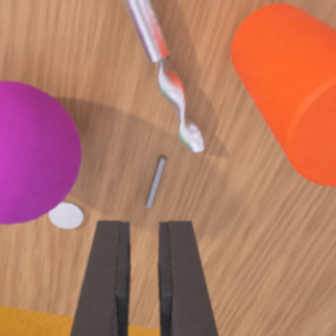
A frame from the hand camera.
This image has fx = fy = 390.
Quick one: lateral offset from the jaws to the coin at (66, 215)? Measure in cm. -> Just about 4.2 cm left.
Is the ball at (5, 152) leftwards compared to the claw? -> Yes.
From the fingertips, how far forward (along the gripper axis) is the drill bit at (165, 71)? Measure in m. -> About 0.083 m, forward only.
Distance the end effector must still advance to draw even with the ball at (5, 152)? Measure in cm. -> That'd be 3.9 cm.
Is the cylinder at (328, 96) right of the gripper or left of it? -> My answer: right.
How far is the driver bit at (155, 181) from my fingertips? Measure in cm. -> It's 9.7 cm.
